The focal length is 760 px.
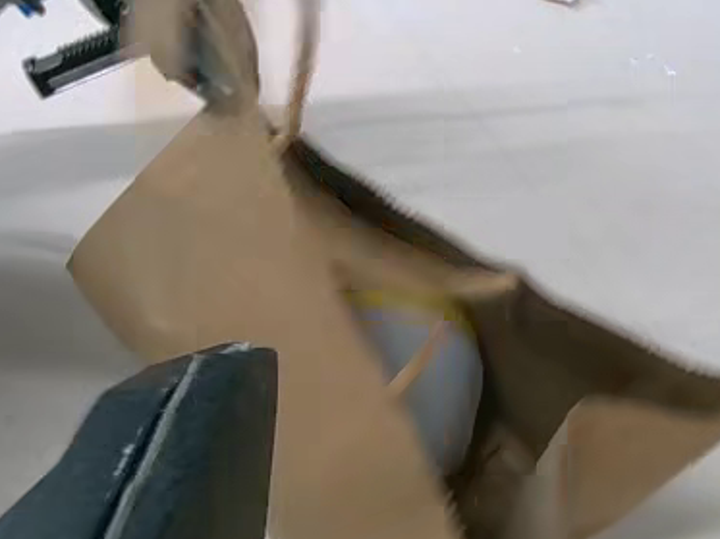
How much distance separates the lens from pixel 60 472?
67 millimetres

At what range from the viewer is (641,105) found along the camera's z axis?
0.518 meters

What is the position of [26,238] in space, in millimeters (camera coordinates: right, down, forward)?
(-182, -16, 435)

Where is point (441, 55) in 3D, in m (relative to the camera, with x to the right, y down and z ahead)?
(0.062, -0.162, 0.579)

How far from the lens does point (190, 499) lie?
6.7 cm

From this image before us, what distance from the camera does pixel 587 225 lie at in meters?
0.421

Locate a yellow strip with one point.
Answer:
(394, 300)

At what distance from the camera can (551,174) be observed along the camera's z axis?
1.502ft

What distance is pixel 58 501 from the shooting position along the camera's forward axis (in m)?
0.064

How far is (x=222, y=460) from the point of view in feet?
0.244

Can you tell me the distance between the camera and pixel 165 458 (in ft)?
0.222
